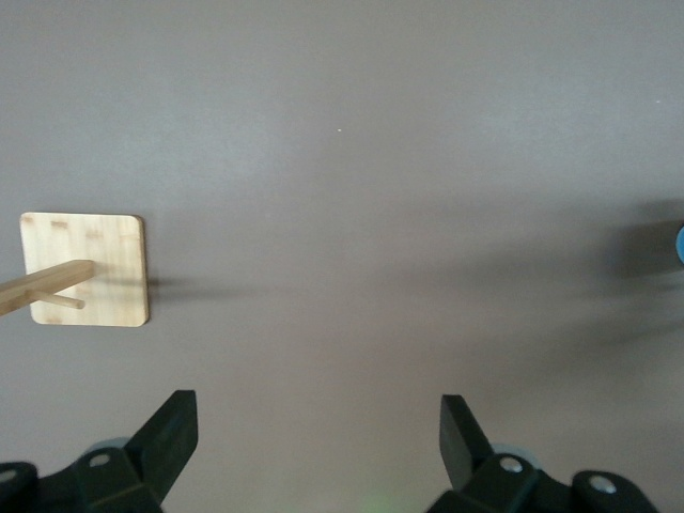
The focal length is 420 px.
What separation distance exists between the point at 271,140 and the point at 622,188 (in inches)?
19.50

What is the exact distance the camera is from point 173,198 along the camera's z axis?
56.9cm

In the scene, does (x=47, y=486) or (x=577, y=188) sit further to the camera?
(x=577, y=188)

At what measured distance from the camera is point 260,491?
2.178 ft

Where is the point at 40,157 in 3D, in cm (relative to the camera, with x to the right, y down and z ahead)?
(-41.2, -14.0, 55.3)

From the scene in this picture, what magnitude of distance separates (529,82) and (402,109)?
174mm

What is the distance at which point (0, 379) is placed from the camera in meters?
0.616

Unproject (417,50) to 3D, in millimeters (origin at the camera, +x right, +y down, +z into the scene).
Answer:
(94, -275, 538)

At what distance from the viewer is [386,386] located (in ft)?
2.073

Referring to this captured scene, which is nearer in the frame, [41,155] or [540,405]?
[41,155]

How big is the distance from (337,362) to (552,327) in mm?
327

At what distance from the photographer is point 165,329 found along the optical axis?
0.606 meters

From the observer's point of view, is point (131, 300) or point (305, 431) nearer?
point (131, 300)

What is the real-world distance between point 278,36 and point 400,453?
2.076 ft

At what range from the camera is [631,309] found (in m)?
0.617

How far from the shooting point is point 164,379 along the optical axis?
62.2cm

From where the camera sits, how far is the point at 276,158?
1.842ft

